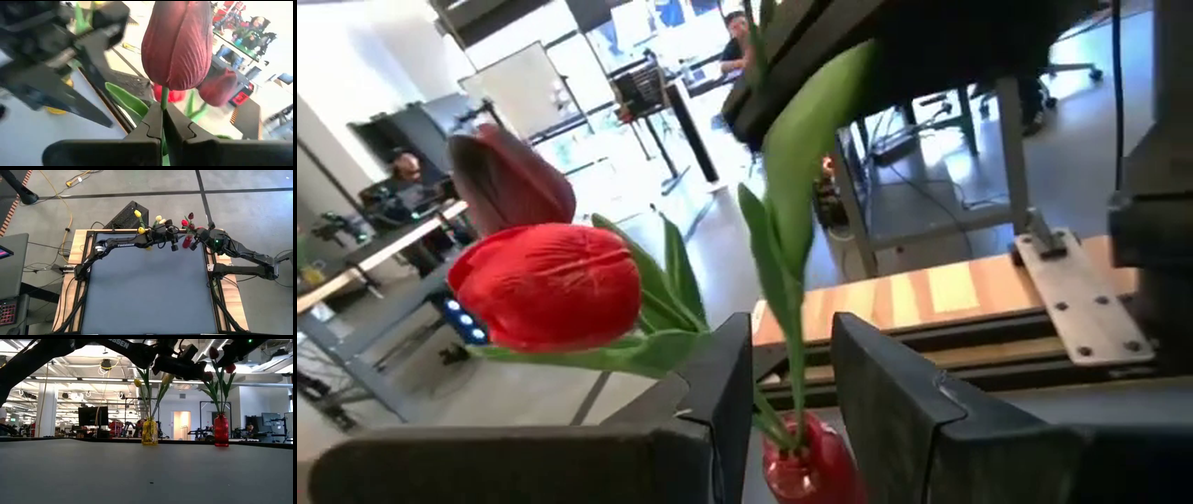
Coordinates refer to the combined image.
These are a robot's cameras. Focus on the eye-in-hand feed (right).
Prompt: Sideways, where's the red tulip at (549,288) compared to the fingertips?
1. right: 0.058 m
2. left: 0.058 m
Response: 2. left: 0.058 m

